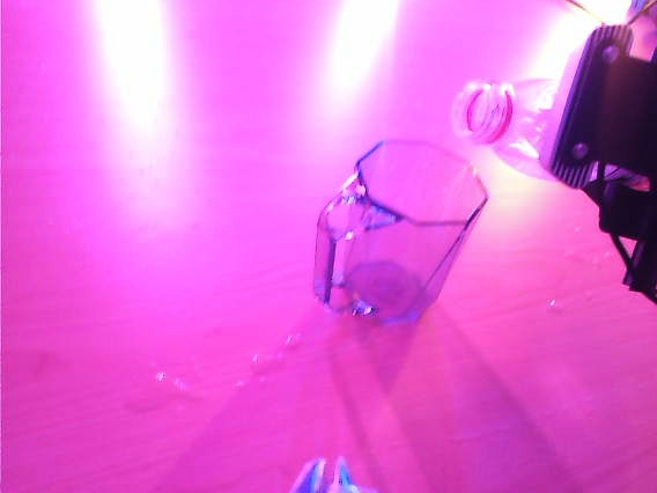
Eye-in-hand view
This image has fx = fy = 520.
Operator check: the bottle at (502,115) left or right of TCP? right
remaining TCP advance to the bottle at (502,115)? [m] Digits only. 0.245
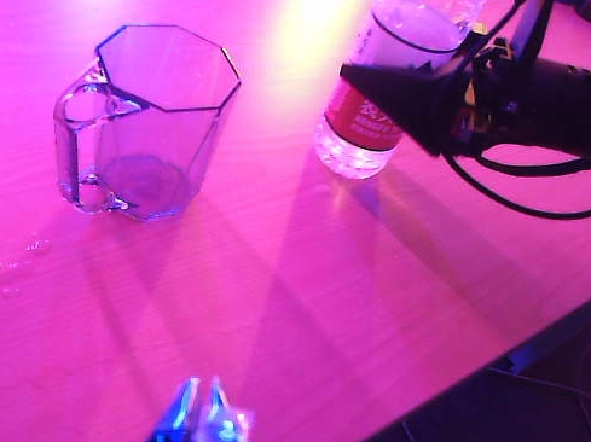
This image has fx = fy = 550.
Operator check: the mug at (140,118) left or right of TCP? left
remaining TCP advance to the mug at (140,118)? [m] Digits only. 0.201
